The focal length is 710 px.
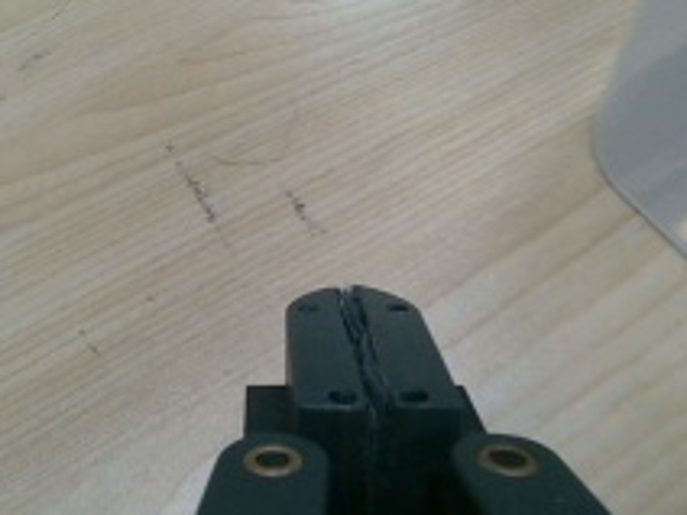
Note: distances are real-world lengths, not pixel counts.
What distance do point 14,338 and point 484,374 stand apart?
0.113 meters

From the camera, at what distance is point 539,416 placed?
0.157 m

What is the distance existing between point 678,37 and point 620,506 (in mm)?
132

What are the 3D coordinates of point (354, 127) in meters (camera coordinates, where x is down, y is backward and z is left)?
(-0.035, -0.196, -0.002)

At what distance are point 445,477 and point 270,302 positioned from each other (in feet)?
0.330

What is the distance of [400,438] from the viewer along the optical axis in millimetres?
80

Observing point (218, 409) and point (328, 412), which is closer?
point (328, 412)

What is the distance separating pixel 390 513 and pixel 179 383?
0.298 ft

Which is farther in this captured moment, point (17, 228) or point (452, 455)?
point (17, 228)

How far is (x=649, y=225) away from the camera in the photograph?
180mm

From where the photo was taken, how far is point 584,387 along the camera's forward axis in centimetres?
16.0

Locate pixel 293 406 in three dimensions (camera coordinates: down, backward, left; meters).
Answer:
(0.018, -0.082, 0.006)

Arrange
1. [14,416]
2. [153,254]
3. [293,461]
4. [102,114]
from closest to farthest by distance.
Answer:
[293,461], [14,416], [153,254], [102,114]

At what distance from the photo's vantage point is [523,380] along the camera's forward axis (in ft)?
0.528

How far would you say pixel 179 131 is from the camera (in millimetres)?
196

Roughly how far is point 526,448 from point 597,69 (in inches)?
6.10

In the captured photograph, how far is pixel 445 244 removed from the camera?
0.178m

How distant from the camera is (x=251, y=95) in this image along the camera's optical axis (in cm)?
20.1

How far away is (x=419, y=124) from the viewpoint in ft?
0.642

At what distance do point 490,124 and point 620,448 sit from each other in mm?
89

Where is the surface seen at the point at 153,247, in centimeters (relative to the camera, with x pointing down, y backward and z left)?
(-0.2, -17.8, 4.9)

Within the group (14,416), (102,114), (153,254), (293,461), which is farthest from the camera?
(102,114)

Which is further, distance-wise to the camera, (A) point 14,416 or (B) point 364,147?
(B) point 364,147
